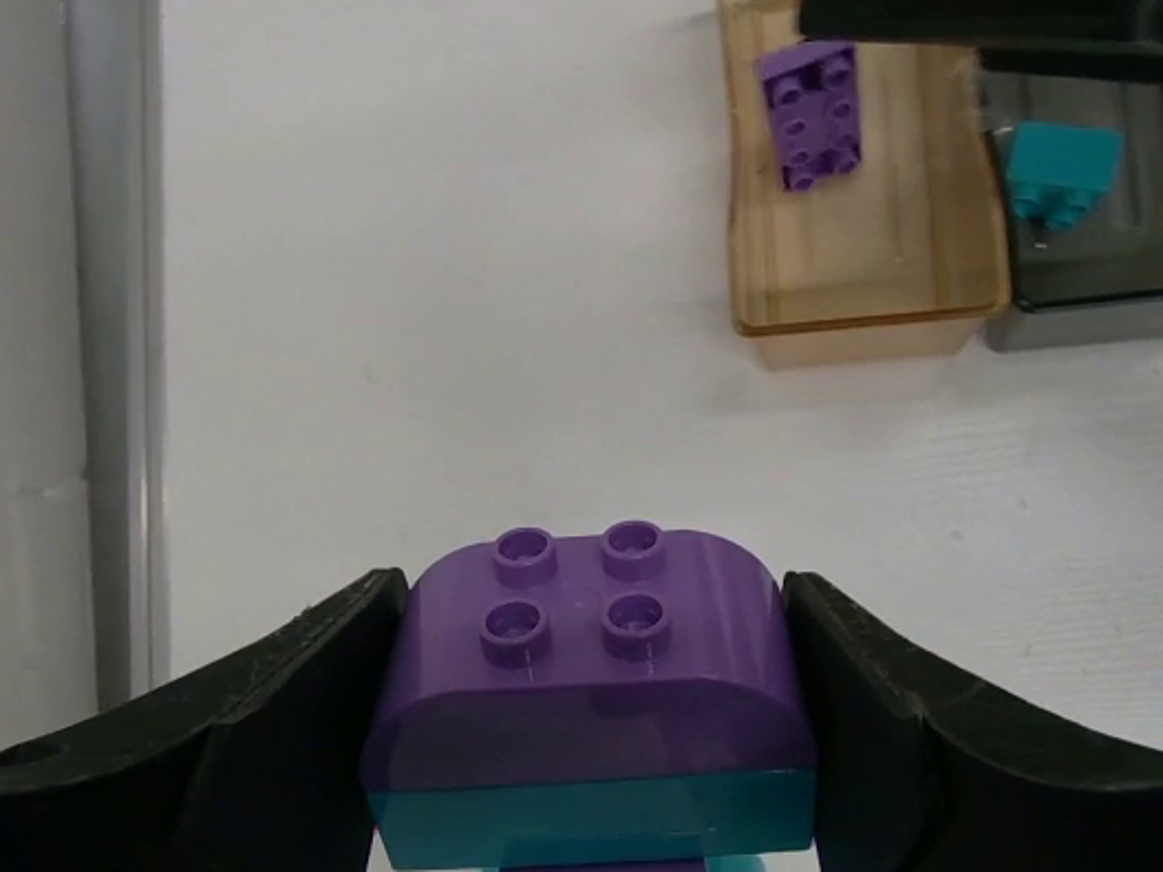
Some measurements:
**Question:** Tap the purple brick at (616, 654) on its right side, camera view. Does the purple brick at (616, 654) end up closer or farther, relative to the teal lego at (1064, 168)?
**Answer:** Farther.

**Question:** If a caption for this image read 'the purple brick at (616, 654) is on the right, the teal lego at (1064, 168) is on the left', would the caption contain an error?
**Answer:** Yes.

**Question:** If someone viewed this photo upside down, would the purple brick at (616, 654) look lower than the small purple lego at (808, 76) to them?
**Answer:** No.

